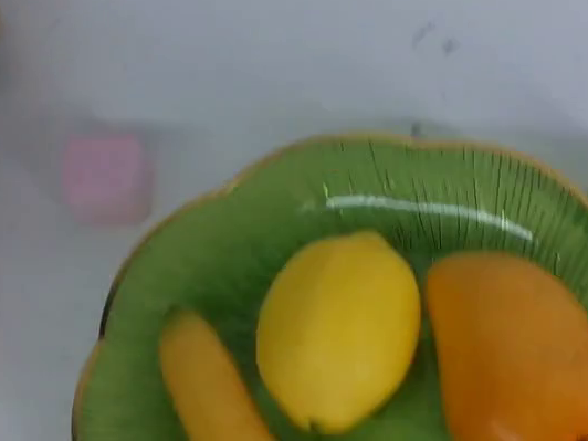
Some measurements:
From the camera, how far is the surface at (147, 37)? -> In camera coordinates, the surface at (147, 37) has a depth of 0.564 m.
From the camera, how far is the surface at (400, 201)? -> In camera coordinates, the surface at (400, 201) has a depth of 0.457 m.
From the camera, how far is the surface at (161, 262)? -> In camera coordinates, the surface at (161, 262) has a depth of 0.454 m.
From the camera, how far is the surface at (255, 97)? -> In camera coordinates, the surface at (255, 97) has a depth of 0.531 m.
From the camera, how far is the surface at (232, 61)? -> In camera coordinates, the surface at (232, 61) has a depth of 0.546 m.
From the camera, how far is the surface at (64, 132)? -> In camera coordinates, the surface at (64, 132) has a depth of 0.542 m.
